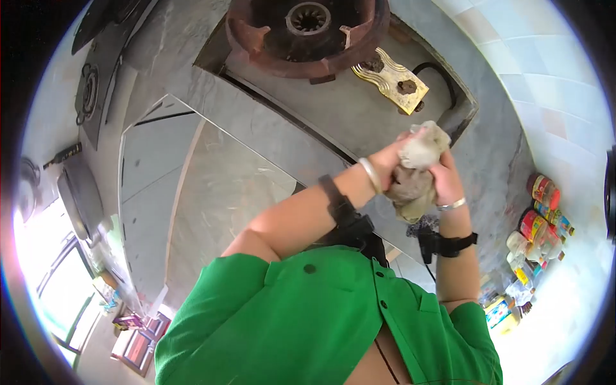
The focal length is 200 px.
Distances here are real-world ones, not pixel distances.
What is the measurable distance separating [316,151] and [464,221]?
13.21 inches

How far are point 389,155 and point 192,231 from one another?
1865 millimetres

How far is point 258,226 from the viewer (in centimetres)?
28.3

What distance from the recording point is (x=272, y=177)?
1321mm

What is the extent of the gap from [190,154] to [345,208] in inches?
56.98

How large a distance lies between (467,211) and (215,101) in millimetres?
578

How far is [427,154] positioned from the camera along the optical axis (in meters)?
0.250

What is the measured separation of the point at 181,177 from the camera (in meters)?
1.274

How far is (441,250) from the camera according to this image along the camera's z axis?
30.0cm

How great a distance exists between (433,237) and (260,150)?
0.407 m

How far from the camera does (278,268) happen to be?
196mm

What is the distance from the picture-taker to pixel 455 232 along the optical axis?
0.917 feet

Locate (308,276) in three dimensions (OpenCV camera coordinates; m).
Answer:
(-0.012, 0.086, 0.195)

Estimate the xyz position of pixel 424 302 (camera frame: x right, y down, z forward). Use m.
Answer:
(0.131, 0.136, 0.198)

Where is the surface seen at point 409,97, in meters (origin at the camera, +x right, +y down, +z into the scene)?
(0.219, -0.238, 0.406)

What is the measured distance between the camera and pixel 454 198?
27.1cm

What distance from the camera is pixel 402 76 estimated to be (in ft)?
1.267
